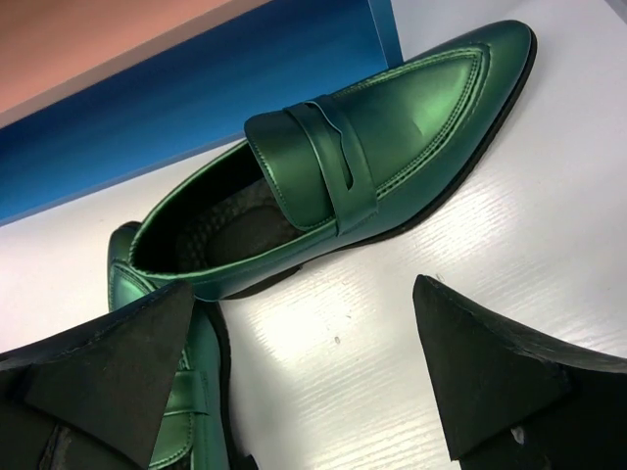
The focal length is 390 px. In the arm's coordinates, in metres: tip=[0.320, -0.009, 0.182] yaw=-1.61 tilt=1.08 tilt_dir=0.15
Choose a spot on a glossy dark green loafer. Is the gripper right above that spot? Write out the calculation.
Glossy dark green loafer: pixel (340, 170)
Where the gripper would land: (380, 295)
Gap right in the picture ≈ -0.005 m
Gap up in the picture ≈ 0.072 m
Picture right, in the arm's axes = (cos(yaw), sin(yaw)) = (cos(-1.61), sin(-1.61)) = (-0.039, -0.999)
Picture up, in the arm's axes = (-sin(yaw), cos(yaw)) = (0.999, -0.039)
Move = gap right × picture right + gap up × picture up = -0.005 × (-0.039, -0.999) + 0.072 × (0.999, -0.039) = (0.072, 0.002) m
Goal = tip + move = (0.320, -0.009) + (0.072, 0.002) = (0.392, -0.007) m
Distance to move = √(0.072² + 0.002²) = 0.072 m
Lined up (within 0.02 m)? 0.072 ≥ 0.02, so no
